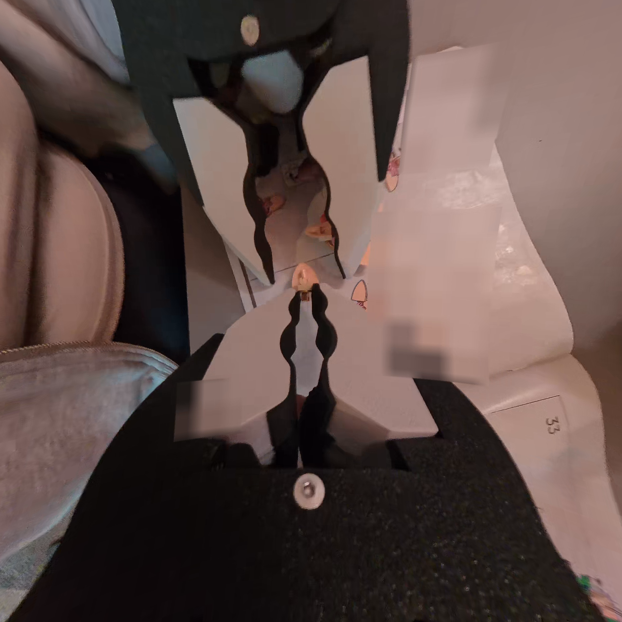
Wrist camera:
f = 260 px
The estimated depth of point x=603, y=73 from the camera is 15 centimetres.
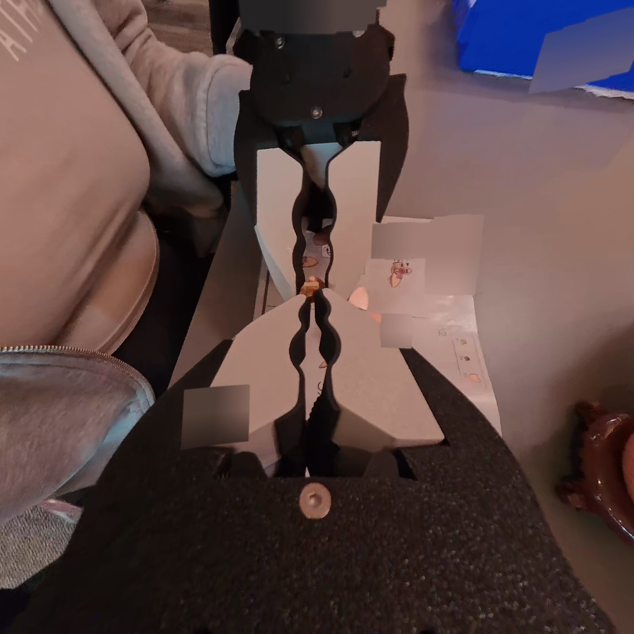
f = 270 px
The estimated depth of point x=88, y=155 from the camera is 18 centimetres.
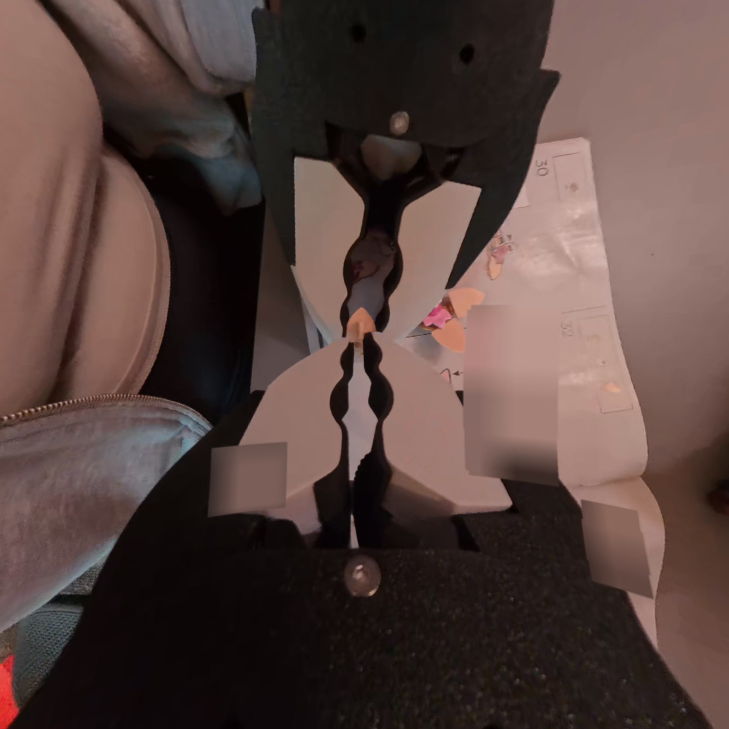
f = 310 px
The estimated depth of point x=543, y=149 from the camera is 18 centimetres.
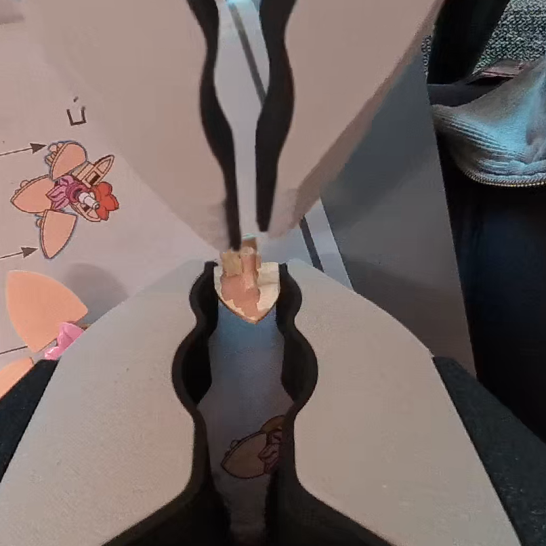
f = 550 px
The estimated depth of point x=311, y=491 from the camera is 7 centimetres.
